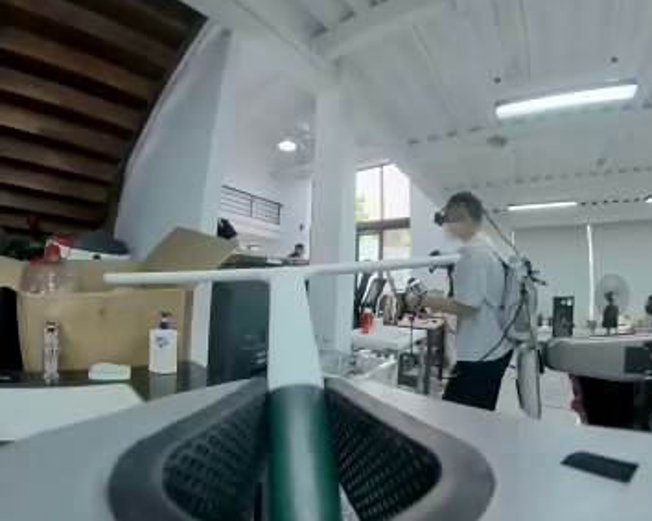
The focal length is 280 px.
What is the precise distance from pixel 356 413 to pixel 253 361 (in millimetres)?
1634

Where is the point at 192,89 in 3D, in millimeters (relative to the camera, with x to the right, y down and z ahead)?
(-880, -1157, 1543)

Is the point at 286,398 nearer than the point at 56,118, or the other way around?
the point at 286,398

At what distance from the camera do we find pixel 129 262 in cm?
119.2

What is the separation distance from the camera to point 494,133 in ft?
7.68

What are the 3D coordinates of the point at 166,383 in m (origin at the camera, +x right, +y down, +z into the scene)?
(-0.462, 0.375, 0.712)

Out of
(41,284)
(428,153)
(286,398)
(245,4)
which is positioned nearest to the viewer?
(286,398)

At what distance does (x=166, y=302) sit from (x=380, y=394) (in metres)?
0.95

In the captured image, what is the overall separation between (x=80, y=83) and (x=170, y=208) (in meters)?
1.15

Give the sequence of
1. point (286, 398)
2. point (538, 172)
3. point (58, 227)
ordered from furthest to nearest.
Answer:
1. point (538, 172)
2. point (58, 227)
3. point (286, 398)

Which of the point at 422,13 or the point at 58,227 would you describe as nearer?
the point at 422,13

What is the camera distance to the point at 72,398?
48.0 cm

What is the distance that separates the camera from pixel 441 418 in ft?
0.23

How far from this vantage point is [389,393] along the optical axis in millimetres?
97

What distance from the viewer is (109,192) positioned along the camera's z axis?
80.17 inches

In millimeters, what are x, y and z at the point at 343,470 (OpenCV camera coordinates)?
(7, 72, 84)

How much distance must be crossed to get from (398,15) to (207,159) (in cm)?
141.7

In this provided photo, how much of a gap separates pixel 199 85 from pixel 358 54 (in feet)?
4.07

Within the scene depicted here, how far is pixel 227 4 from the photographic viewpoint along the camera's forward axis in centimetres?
111.8

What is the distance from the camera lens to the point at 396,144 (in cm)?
301.3

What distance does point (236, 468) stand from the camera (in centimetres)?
7.2

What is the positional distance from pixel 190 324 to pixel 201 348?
0.13 m

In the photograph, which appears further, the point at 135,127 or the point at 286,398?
the point at 135,127
